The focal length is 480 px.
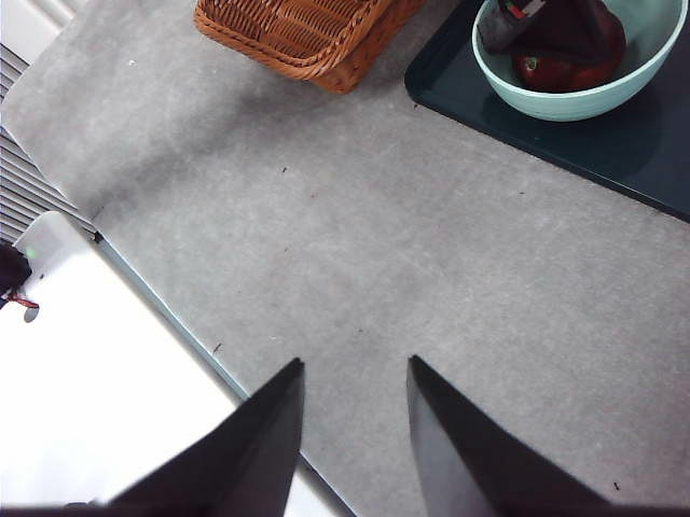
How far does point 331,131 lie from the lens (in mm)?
413

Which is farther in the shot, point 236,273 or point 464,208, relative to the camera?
point 236,273

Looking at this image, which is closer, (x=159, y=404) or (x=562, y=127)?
(x=562, y=127)

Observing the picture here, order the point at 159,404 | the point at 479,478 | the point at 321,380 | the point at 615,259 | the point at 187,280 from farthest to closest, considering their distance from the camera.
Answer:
1. the point at 187,280
2. the point at 159,404
3. the point at 321,380
4. the point at 615,259
5. the point at 479,478

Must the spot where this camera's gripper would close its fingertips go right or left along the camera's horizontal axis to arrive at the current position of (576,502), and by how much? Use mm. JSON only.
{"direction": "right", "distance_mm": 29}

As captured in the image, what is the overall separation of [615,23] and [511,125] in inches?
3.30

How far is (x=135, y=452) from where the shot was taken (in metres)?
0.363

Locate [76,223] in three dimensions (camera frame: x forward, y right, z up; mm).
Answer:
(505, -287, 35)

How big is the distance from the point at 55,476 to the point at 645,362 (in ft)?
1.398

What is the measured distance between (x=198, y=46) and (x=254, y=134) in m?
0.166

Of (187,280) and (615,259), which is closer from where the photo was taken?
(615,259)

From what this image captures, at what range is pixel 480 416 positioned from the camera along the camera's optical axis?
3.57 inches

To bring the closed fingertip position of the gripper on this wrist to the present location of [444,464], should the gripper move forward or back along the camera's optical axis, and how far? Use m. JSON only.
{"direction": "back", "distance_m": 0.035}

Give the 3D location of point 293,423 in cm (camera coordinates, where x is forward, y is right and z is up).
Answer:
(10.5, -1.3, -3.6)

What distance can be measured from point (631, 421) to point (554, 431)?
3.8cm

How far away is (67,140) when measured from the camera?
1.851 ft

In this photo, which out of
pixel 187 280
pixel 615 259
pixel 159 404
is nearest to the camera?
pixel 615 259

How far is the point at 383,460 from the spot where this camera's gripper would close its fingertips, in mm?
195

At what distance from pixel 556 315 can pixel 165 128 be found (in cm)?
41.4

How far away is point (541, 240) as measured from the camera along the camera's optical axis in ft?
1.014

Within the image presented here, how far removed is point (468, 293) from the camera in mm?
313

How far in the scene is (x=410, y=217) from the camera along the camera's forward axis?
0.351 meters

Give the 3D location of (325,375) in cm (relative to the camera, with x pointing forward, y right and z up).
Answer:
(32.9, -1.9, -8.0)

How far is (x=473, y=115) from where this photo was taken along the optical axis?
36.0 cm

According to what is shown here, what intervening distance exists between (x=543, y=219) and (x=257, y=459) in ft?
0.909

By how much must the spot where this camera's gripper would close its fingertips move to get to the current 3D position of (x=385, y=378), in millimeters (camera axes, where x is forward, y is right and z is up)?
(189, 19, -49)

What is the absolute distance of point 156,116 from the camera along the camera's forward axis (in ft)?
1.692
